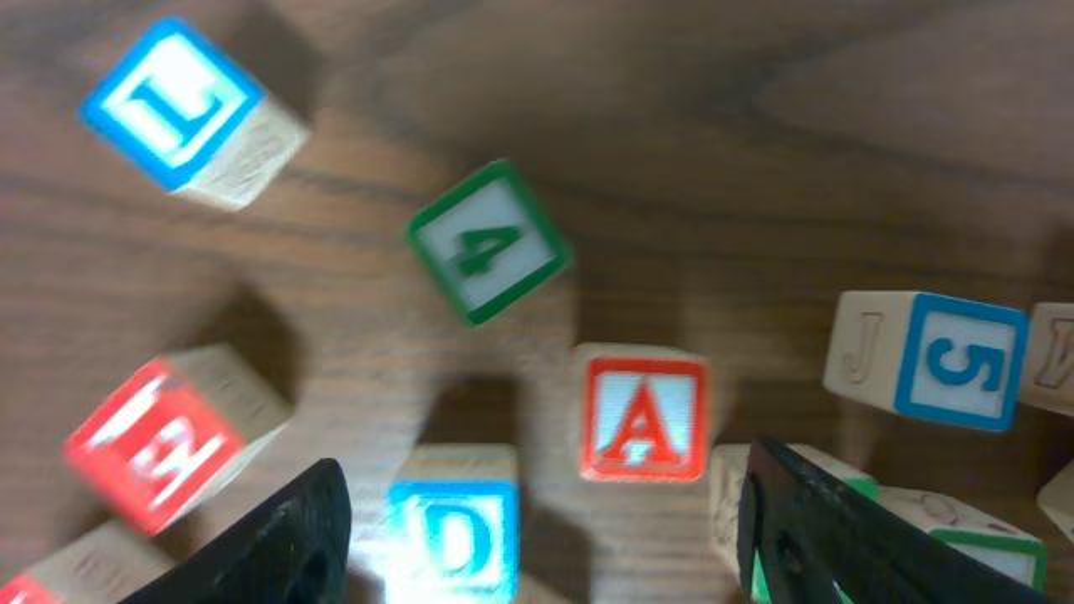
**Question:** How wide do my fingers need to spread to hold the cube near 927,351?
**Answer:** approx. 3.0 cm

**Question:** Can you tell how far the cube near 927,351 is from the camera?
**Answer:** approx. 13.2 cm

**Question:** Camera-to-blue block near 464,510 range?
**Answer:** approx. 12.9 cm

